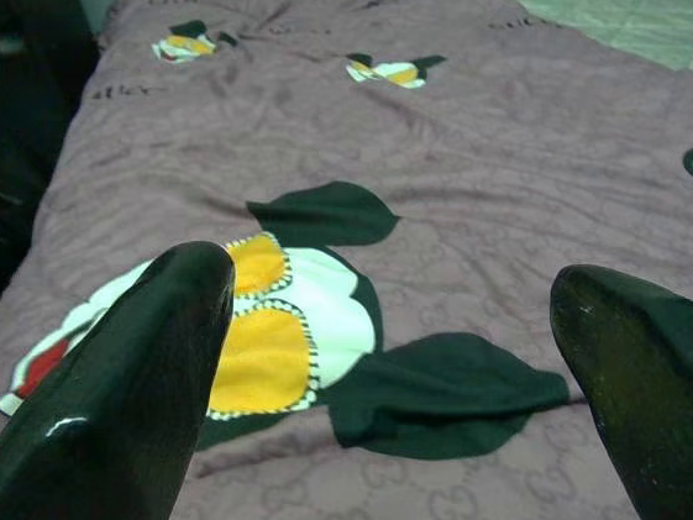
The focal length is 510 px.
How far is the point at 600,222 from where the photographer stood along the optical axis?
0.321m

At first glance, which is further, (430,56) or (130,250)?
(430,56)

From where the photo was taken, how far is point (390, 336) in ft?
0.865

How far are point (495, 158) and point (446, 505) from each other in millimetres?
288

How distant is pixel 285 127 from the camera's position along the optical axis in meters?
0.483

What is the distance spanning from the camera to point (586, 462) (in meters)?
0.192

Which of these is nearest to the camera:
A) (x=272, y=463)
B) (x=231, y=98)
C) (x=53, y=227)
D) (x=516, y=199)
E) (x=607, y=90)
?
(x=272, y=463)

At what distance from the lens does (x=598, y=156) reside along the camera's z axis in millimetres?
390

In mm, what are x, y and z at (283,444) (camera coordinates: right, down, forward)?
(-26, 76, 211)

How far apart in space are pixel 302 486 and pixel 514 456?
0.083 metres

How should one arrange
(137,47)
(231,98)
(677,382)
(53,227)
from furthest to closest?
1. (137,47)
2. (231,98)
3. (53,227)
4. (677,382)

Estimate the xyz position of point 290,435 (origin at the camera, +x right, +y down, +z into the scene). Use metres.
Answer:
(-0.024, 0.074, 0.214)

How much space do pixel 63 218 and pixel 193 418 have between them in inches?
15.34

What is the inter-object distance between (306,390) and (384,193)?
0.604 feet

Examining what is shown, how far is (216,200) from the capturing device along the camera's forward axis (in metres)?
0.392

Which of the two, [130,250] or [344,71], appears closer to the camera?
[130,250]

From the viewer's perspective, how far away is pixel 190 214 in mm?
382

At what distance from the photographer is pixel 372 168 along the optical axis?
408mm

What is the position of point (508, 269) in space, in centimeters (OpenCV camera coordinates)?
(9.6, 0.6, 29.9)

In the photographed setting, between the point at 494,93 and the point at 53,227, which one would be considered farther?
the point at 494,93

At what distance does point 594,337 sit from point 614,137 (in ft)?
1.285

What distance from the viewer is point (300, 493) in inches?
7.15

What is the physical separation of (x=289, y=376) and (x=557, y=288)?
0.550 ft
